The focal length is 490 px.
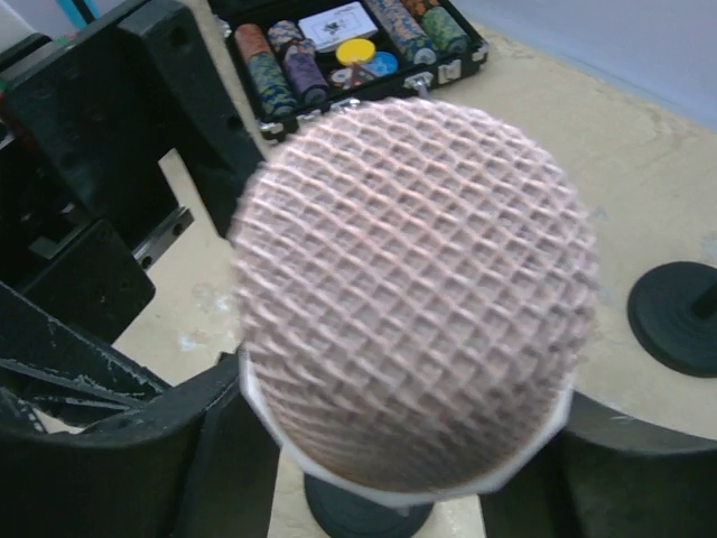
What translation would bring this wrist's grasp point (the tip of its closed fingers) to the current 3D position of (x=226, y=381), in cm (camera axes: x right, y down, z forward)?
(-3.6, -0.1, -2.9)

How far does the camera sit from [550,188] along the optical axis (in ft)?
0.249

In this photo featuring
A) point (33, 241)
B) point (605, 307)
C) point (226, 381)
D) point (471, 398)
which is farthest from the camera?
point (605, 307)

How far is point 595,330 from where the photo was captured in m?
0.434

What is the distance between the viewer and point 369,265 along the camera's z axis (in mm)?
72

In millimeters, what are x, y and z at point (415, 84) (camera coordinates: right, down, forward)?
(68, -220, 581)

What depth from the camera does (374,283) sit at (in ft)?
0.233

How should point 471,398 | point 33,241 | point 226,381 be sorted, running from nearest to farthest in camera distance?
point 471,398 < point 226,381 < point 33,241

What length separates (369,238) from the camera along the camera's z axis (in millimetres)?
73

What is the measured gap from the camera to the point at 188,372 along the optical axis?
1.525 ft

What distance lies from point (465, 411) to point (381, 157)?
0.135 feet

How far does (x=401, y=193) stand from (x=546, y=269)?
2.5cm

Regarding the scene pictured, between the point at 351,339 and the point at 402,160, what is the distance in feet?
0.098

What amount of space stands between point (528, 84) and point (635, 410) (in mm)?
407

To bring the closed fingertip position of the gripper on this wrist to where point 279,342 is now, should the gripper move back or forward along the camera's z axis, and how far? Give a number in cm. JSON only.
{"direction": "back", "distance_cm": 7.5}

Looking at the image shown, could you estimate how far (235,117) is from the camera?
0.173 m

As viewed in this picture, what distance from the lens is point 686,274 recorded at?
1.428 ft

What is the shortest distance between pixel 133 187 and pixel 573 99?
55.8 centimetres

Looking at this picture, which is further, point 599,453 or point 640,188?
point 640,188

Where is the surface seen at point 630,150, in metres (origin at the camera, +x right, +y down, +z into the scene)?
(0.305, -0.133, 0.532)

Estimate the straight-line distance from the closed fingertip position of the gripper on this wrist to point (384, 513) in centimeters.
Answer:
27.1

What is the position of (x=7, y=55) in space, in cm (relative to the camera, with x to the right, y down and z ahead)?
(-9.8, -6.0, 14.0)

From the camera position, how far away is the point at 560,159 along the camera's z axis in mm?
537

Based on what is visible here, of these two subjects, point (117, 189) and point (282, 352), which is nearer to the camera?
point (282, 352)

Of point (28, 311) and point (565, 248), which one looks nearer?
point (565, 248)

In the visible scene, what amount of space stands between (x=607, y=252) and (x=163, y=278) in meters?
0.458

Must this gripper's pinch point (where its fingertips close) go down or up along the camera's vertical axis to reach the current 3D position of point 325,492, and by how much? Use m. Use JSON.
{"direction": "down", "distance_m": 0.148}
